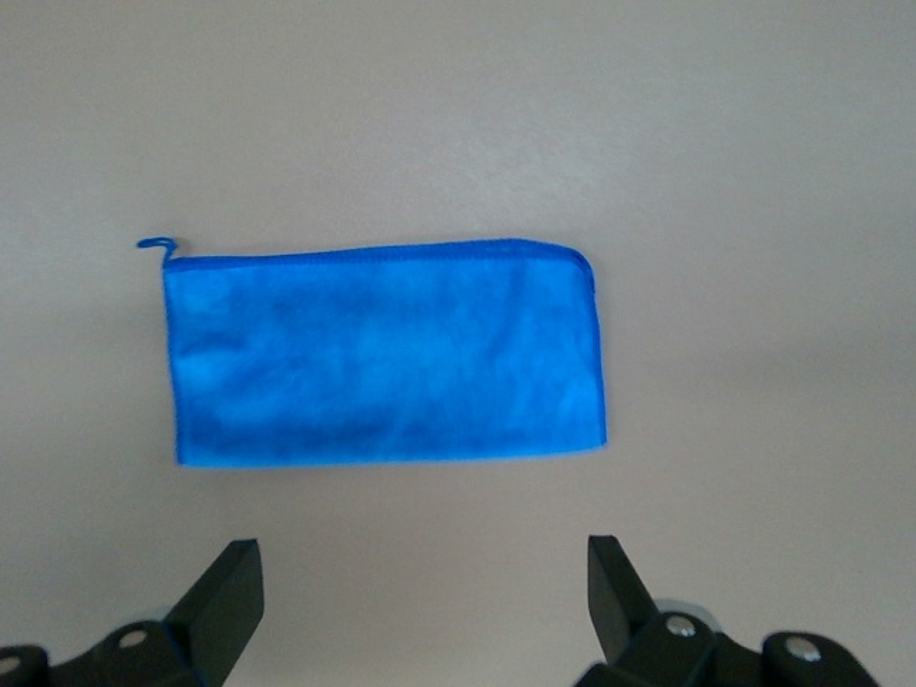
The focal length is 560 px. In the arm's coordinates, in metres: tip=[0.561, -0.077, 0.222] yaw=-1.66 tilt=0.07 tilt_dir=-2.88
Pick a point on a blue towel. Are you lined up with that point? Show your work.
Blue towel: at (437, 351)
Where the gripper would land: (434, 375)
Error right in the picture ≈ 0.001 m
Error up in the picture ≈ 0.017 m
Picture right, in the arm's axes = (cos(yaw), sin(yaw)) = (cos(-1.66), sin(-1.66)) = (-0.089, -0.996)
Picture up, in the arm's axes = (-sin(yaw), cos(yaw)) = (0.996, -0.089)
Move = error right · picture right + error up · picture up = 0.001 · (-0.089, -0.996) + 0.017 · (0.996, -0.089) = (0.017, -0.003) m
New position = tip + move = (0.561, -0.077) + (0.017, -0.003) = (0.578, -0.080) m
Distance to move = √(0.017² + (-0.003)²) = 0.017 m
Lined up (within 0.02 m)? 0.017 < 0.02, so yes
